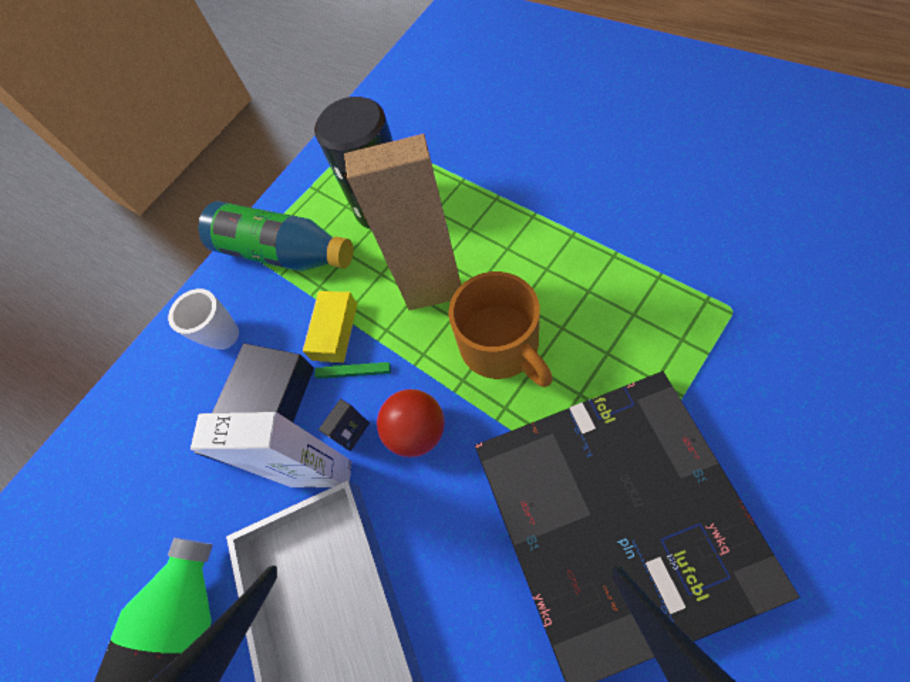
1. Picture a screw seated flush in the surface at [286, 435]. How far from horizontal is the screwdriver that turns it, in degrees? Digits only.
0
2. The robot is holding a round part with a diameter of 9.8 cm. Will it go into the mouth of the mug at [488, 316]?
no
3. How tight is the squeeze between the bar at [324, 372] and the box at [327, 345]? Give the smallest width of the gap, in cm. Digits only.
0.4
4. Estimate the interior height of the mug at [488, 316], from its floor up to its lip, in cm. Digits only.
5.4
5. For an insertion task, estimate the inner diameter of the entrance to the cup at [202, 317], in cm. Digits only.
3.9
